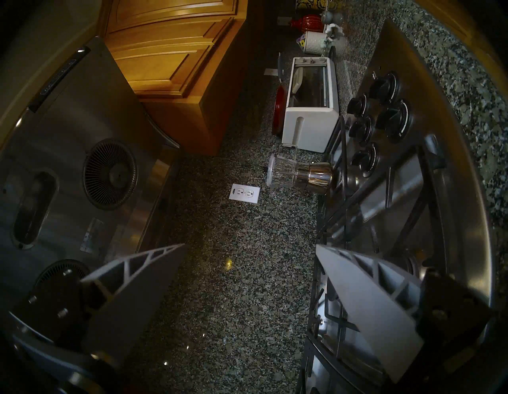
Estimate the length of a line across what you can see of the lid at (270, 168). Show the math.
Physical span ≈ 9.8 cm
Edges: (268, 186), (272, 153)
Span in pixels = √((272 − 268)² + (186 − 153)²) = 33 px
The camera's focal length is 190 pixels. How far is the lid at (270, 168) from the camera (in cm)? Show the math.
Distance = focal length × physical span ÷ span in pixels = 190 × 9.8 ÷ 33 = 56.4 cm
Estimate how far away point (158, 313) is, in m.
0.582
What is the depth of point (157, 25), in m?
0.928
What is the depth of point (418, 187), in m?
0.185
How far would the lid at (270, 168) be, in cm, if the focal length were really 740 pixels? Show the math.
Distance = focal length × physical span ÷ span in pixels = 740 × 9.8 ÷ 33 = 219.8 cm
